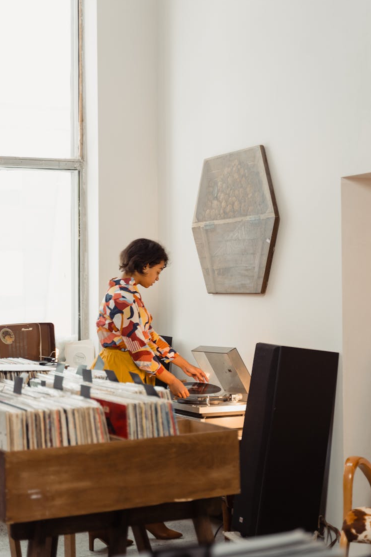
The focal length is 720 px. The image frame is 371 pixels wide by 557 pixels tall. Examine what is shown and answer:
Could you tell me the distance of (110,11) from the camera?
5.79 meters

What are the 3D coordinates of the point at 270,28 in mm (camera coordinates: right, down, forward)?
(508, -1499, 4308)

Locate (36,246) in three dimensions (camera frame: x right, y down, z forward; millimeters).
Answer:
(-1251, -265, 6047)

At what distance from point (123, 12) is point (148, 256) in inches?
110

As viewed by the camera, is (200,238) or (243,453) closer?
(243,453)

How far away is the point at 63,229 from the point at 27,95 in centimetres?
116

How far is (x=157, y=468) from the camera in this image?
203 cm

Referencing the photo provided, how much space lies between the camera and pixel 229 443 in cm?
214

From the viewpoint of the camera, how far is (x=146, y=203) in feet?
19.3

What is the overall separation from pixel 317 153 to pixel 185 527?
240 cm

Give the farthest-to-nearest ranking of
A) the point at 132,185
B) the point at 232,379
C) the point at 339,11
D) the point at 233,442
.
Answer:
the point at 132,185
the point at 232,379
the point at 339,11
the point at 233,442

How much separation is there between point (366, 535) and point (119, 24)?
441cm

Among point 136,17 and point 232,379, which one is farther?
point 136,17

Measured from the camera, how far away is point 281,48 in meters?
4.19

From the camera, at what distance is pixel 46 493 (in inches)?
74.5

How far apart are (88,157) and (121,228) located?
70 cm

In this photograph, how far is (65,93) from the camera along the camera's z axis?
614 cm

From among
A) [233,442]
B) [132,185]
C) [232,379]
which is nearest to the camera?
[233,442]

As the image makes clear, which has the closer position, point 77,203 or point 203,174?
point 203,174

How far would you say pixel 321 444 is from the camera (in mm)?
3780

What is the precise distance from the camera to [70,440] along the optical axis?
1.97 meters

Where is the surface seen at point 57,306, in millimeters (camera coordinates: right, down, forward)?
(-1089, 238, 6106)

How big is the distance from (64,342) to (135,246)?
2.26 meters
